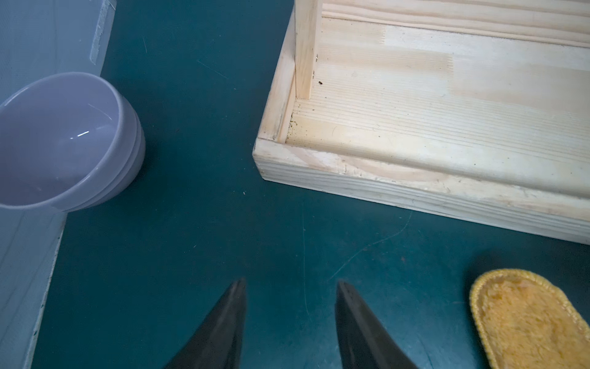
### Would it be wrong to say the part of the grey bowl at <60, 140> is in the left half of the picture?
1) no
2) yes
1

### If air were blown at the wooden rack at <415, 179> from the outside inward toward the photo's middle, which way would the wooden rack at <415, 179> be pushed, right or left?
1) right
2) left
2

